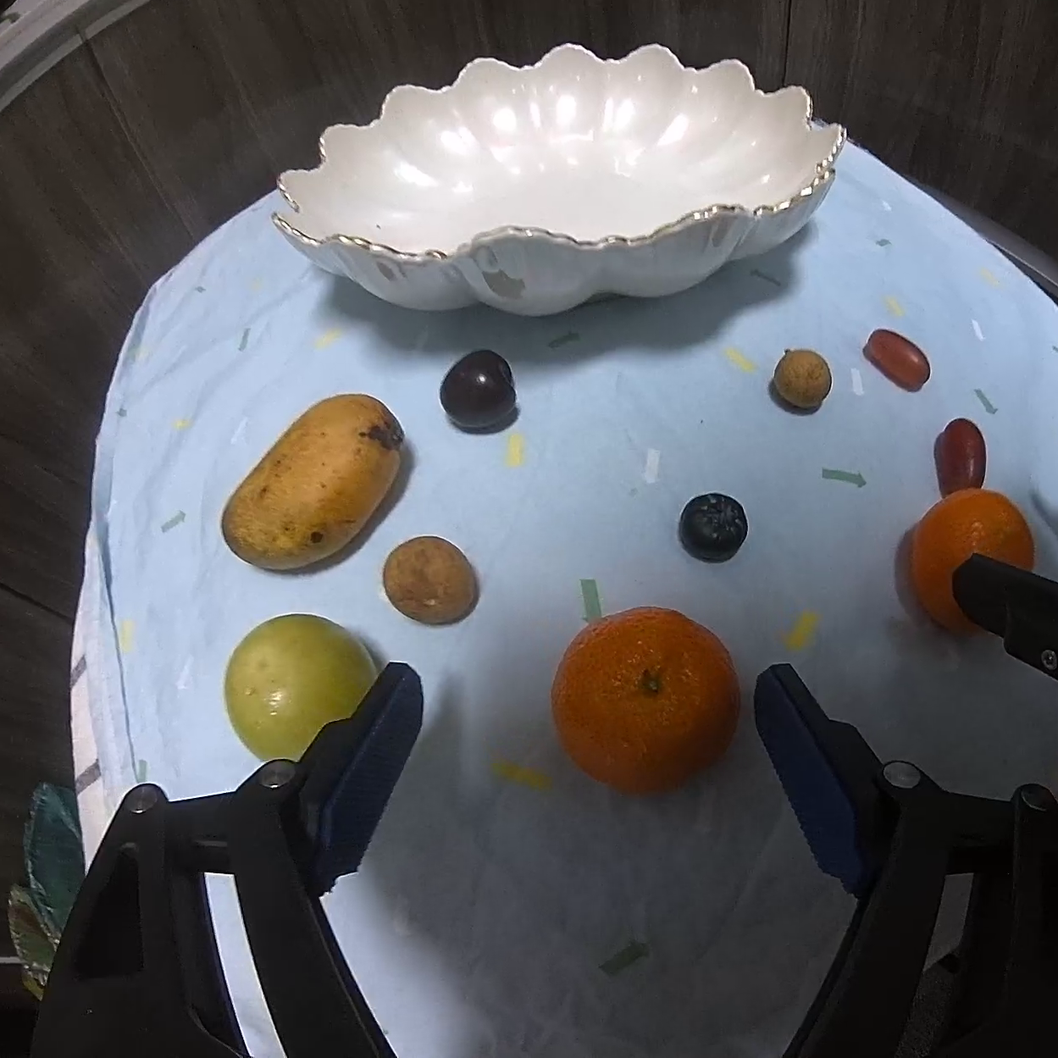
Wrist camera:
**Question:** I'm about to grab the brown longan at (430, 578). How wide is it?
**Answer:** 2.9 cm.

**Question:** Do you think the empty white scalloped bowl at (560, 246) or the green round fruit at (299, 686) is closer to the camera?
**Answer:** The green round fruit.

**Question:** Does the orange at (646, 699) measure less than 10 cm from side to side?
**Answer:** Yes.

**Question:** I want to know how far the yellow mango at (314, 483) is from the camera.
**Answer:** 14.7 cm.

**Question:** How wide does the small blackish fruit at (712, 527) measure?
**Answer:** 2.2 cm.

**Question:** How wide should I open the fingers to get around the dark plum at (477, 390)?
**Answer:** 2.7 cm.

